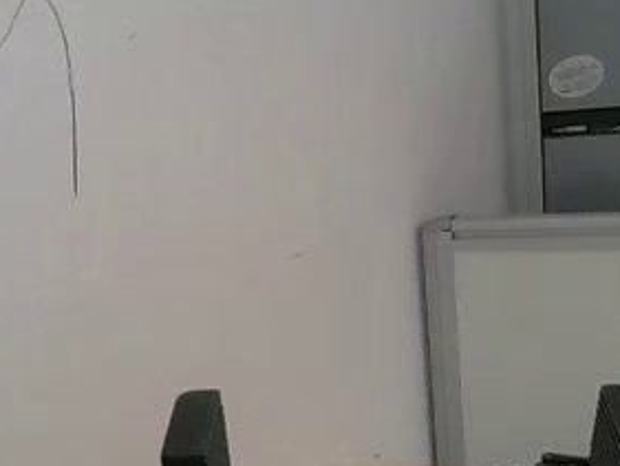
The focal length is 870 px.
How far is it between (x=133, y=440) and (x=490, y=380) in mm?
456

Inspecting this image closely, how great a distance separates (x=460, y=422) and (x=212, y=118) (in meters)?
0.47

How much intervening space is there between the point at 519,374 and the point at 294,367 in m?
0.29

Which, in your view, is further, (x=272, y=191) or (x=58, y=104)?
(x=272, y=191)

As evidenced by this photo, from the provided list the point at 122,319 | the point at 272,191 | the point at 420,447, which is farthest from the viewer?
the point at 420,447

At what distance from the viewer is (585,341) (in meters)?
0.83

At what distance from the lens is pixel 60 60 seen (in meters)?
0.48

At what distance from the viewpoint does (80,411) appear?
50.1cm

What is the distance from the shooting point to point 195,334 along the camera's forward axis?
1.924 feet

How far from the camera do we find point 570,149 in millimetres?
1094

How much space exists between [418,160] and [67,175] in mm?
454

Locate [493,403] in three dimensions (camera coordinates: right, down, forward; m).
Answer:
(0.192, 0.178, 0.885)

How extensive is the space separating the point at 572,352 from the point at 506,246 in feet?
0.41

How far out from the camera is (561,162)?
110.1 cm

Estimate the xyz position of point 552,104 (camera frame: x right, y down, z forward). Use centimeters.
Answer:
(30.8, -16.1, 109.2)

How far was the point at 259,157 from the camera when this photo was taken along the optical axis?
643 millimetres

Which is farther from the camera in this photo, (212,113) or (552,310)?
(552,310)

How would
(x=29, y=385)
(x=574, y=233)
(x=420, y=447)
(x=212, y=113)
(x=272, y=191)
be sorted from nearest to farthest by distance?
(x=29, y=385)
(x=212, y=113)
(x=272, y=191)
(x=574, y=233)
(x=420, y=447)

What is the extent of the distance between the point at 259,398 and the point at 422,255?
11.89 inches

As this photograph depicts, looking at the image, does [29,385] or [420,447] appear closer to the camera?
[29,385]

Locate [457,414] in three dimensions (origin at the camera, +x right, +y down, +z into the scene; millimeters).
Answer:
(158, 194, 907)

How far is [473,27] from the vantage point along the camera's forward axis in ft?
3.22

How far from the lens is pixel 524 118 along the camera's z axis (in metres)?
1.11
